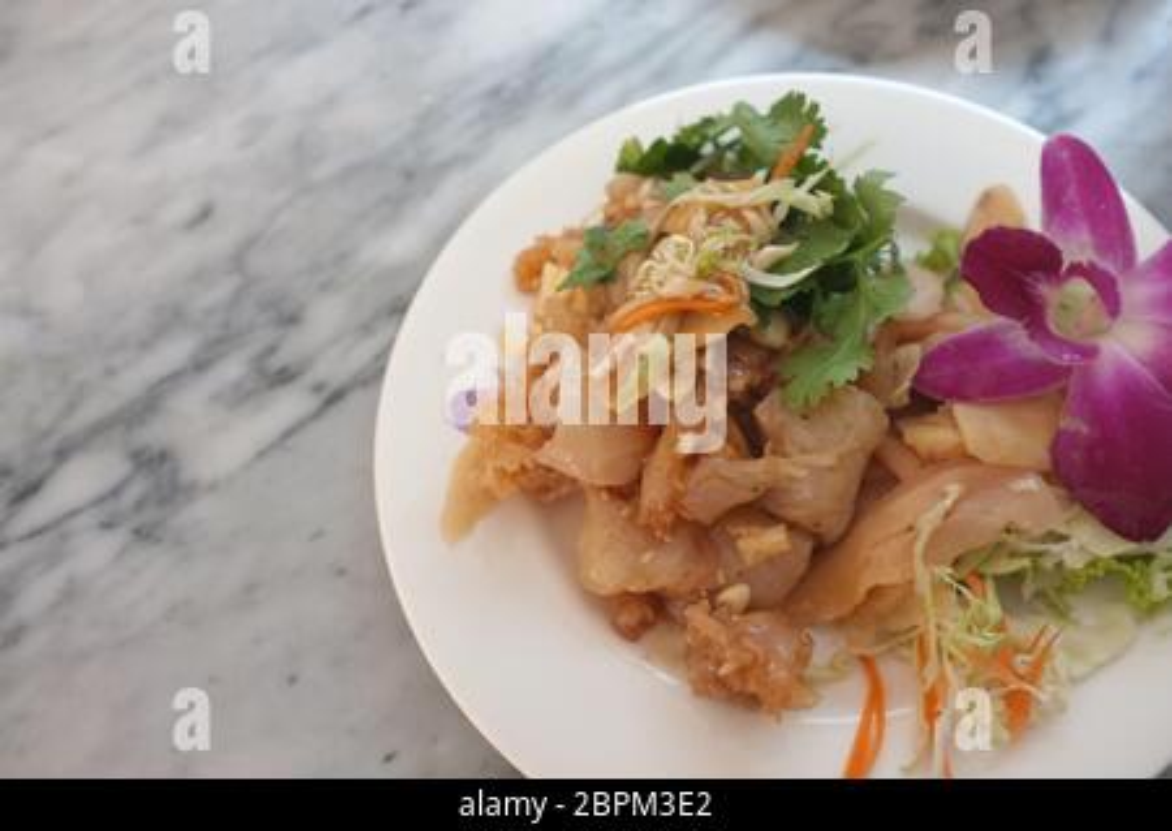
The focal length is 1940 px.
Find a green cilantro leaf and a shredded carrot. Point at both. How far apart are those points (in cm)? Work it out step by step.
Green cilantro leaf: pixel (725, 141), depth ≈ 54.6 cm
Shredded carrot: pixel (673, 308), depth ≈ 50.5 cm
Offset in the image plane ≈ 5.2 cm
Depth offset = 54.6 - 50.5 = 4.1 cm
Straight-line distance = √(offset in the image plane² + depth offset²) = √(5.2² + 4.1²) = 6.6 cm
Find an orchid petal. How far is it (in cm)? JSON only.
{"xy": [988, 366], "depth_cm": 50.6}
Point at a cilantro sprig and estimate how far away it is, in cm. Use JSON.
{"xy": [821, 243], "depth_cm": 51.3}
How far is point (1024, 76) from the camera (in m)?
0.634
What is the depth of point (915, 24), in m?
0.650
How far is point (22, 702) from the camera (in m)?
0.560
